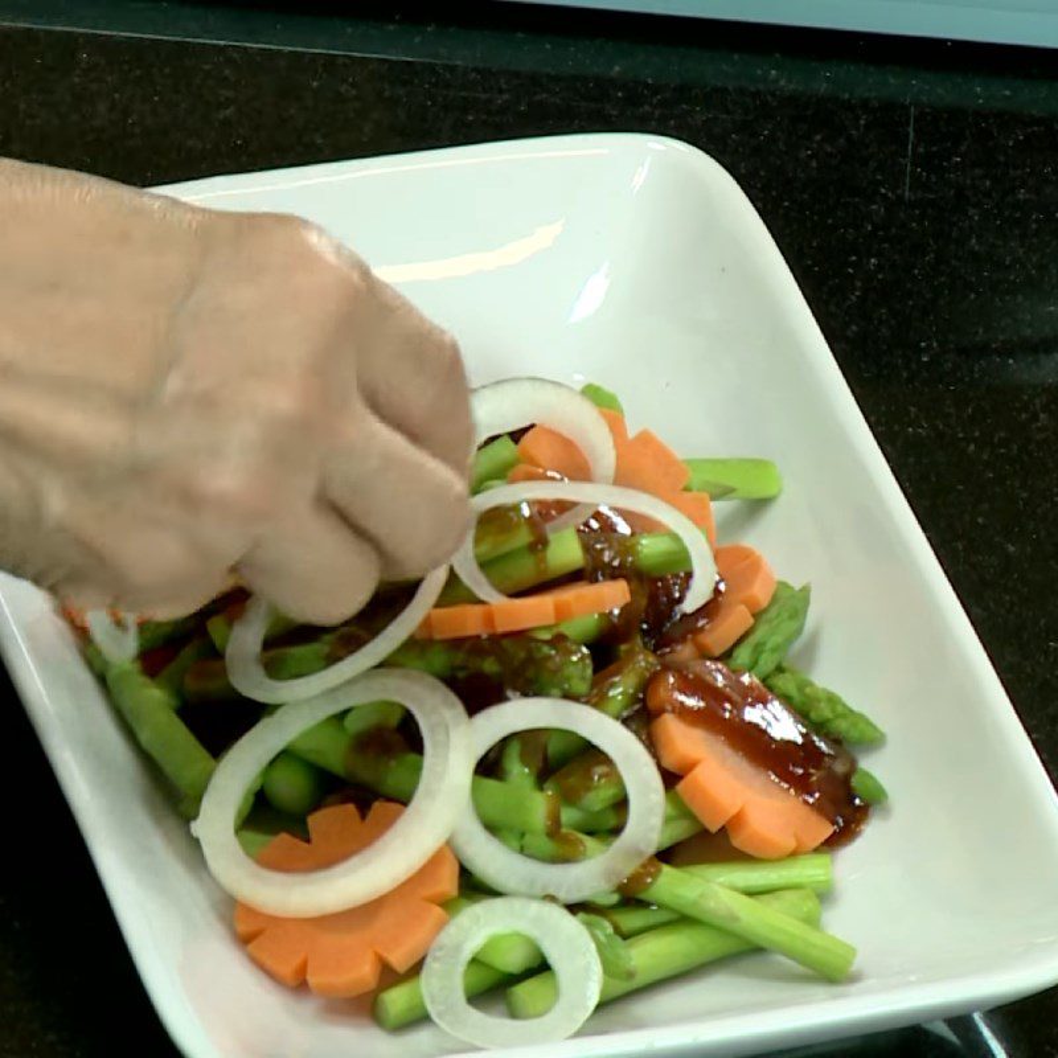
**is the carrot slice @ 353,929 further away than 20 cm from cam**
Yes

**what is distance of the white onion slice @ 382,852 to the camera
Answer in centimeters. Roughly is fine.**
48 cm

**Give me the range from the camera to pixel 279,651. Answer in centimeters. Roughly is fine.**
51 cm

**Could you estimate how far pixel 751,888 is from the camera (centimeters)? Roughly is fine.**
50 cm

